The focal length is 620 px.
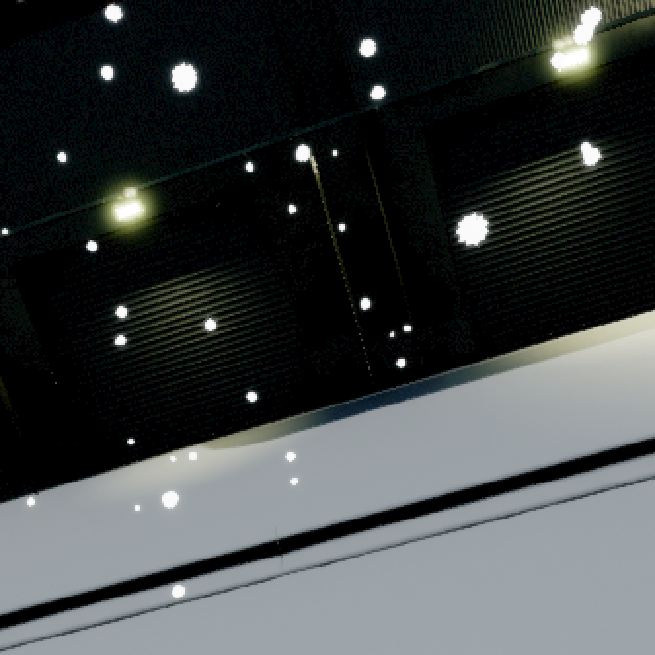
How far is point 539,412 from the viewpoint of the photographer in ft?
28.0

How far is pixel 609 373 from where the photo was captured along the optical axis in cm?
933

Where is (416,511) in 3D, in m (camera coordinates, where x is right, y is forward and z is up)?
(0.95, 6.79, -2.07)

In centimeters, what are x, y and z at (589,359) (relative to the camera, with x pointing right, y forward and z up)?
(404, 1026, -60)

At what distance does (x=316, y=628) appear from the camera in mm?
5297

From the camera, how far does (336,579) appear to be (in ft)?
19.8

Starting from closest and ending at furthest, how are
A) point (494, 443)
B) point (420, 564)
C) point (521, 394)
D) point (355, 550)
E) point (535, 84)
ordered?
1. point (420, 564)
2. point (355, 550)
3. point (494, 443)
4. point (521, 394)
5. point (535, 84)

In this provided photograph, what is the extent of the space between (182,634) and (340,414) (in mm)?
5926

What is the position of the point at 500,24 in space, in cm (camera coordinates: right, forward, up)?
(283, 1173, 501)

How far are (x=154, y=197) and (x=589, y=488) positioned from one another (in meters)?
8.78

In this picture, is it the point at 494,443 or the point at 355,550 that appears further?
the point at 494,443

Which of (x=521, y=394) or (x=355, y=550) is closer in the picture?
(x=355, y=550)

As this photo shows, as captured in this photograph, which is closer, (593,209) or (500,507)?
(500,507)

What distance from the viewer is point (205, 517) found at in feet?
26.1

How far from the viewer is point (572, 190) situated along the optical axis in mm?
12428

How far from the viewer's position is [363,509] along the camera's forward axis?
682cm

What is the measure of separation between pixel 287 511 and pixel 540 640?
360 cm

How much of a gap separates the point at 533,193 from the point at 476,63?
98.4 inches

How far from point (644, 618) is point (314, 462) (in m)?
5.11

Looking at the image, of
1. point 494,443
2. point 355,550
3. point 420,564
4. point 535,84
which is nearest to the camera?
point 420,564

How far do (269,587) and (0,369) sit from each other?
8.33 metres

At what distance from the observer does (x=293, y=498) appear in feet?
25.7

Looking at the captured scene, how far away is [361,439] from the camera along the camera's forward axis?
9.43m
